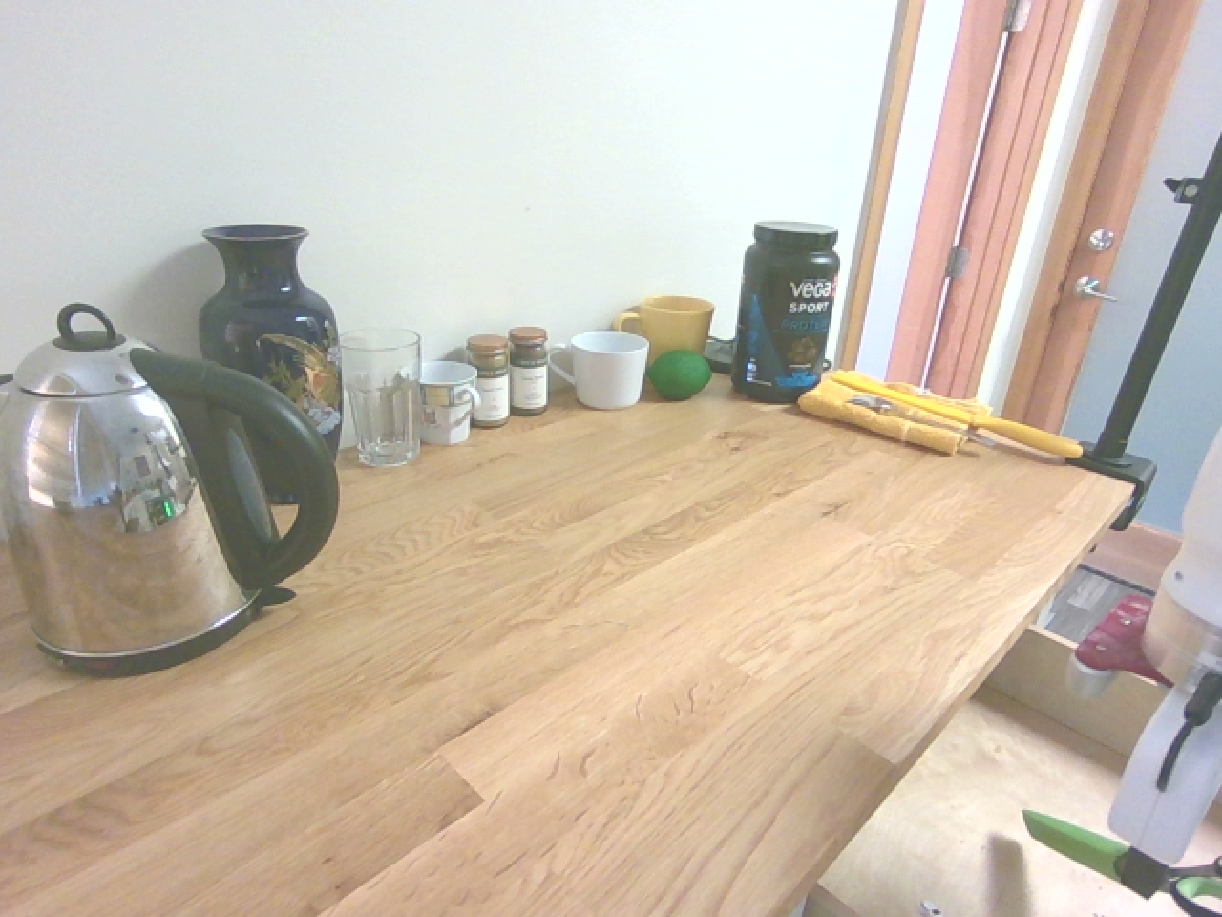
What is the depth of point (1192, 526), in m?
0.417
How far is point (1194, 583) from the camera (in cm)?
41.8
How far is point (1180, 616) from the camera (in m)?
0.423
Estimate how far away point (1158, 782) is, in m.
0.392
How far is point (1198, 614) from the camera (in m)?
0.414
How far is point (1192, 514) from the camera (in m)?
0.418
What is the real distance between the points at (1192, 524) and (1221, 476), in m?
0.033
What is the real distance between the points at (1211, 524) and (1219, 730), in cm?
11.3
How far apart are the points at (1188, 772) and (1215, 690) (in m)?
0.052
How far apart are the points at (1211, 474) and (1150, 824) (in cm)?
19.4
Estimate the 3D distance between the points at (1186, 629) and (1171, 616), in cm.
1.1
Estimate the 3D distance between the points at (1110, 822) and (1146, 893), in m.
0.138
